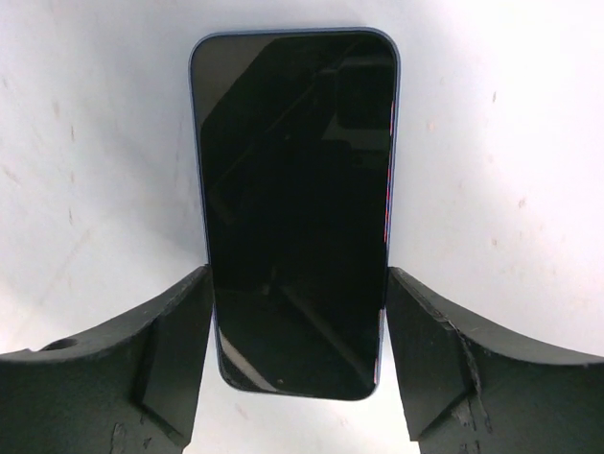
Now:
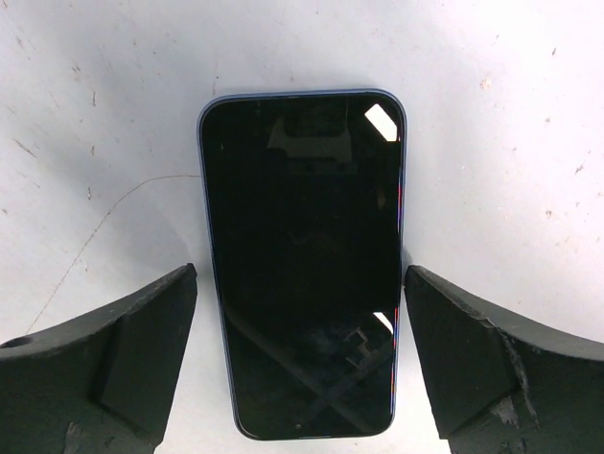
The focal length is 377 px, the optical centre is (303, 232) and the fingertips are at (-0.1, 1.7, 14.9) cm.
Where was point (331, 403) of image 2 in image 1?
[314, 362]
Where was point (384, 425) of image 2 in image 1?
[367, 392]
